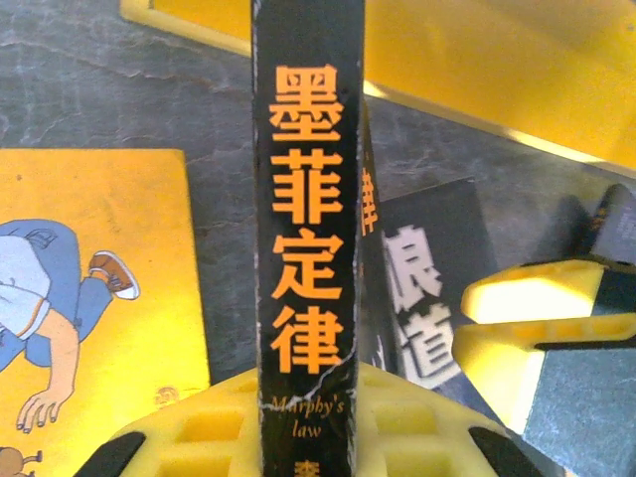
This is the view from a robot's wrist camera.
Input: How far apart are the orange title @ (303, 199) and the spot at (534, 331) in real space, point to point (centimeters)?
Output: Roughly 13 cm.
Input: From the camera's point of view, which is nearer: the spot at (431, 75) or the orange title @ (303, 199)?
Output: The orange title @ (303, 199).
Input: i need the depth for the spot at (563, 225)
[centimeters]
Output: Roughly 32 cm.
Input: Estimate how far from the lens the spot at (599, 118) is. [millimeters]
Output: Roughly 351 mm.
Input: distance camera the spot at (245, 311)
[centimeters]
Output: Roughly 19 cm.
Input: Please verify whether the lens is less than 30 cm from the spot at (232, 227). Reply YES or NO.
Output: YES.
